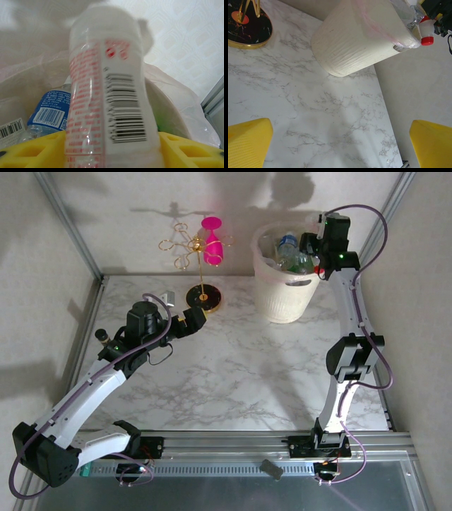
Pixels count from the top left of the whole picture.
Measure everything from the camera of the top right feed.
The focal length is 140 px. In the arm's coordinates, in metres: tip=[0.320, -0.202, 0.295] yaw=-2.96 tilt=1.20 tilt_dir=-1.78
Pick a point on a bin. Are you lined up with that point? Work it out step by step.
Bin: pixel (357, 42)
Where the gripper would land, going straight down: (243, 147)
Error right in the image ≈ 0.153 m
Error up in the image ≈ 0.269 m
Image right, in the arm's axes = (cos(yaw), sin(yaw)) = (cos(-2.96), sin(-2.96)) = (-0.984, -0.181)
Image up, in the arm's axes = (-sin(yaw), cos(yaw)) = (0.181, -0.984)
Move = error right × image right + error up × image up = 0.153 × (-0.984, -0.181) + 0.269 × (0.181, -0.984) = (-0.102, -0.292) m
Goal = tip + move = (0.320, -0.202) + (-0.102, -0.292) = (0.218, -0.494) m
Length of the move = √((-0.102)² + (-0.292)²) = 0.309 m
Lined up (within 0.02 m)? 0.309 ≥ 0.02, so no
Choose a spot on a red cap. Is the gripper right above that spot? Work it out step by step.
Red cap: pixel (427, 41)
Where the gripper would land, going straight down: (243, 147)
Error right in the image ≈ 0.309 m
Error up in the image ≈ 0.286 m
Image right, in the arm's axes = (cos(yaw), sin(yaw)) = (cos(-2.96), sin(-2.96)) = (-0.984, -0.181)
Image up, in the arm's axes = (-sin(yaw), cos(yaw)) = (0.181, -0.984)
Move = error right × image right + error up × image up = 0.309 × (-0.984, -0.181) + 0.286 × (0.181, -0.984) = (-0.252, -0.337) m
Goal = tip + move = (0.320, -0.202) + (-0.252, -0.337) = (0.068, -0.539) m
Length of the move = √((-0.252)² + (-0.337)²) = 0.421 m
Lined up (within 0.02 m)? 0.421 ≥ 0.02, so no
